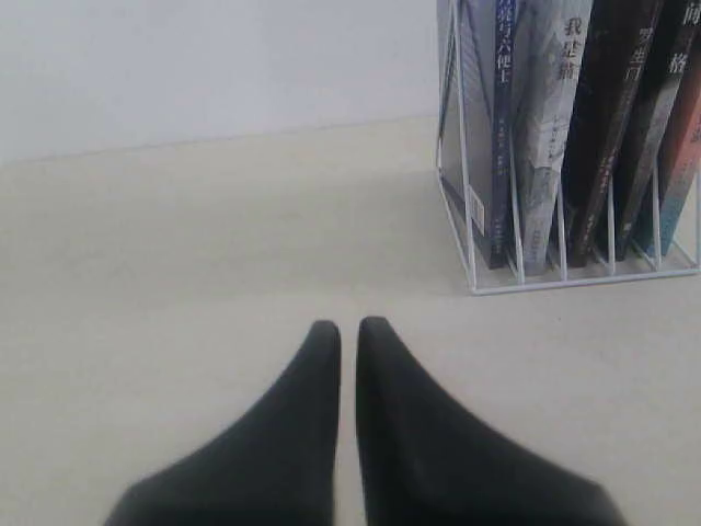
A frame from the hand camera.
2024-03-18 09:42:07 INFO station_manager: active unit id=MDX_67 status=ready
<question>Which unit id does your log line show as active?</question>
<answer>MDX_67</answer>
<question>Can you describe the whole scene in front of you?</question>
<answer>I see a pale, mostly empty surface with a plain light wall behind it. At the upper right, several books with Chinese writing on their spines stand upright in a white wire rack. The two dark fingers of my gripper reach in from the bottom of the view.</answer>
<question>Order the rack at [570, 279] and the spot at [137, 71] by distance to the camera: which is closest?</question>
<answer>the rack at [570, 279]</answer>
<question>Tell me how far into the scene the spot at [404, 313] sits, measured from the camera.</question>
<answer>0.388 m</answer>
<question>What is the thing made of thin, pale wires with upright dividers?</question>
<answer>A white wire rack</answer>
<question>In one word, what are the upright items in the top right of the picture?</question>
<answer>Books</answer>
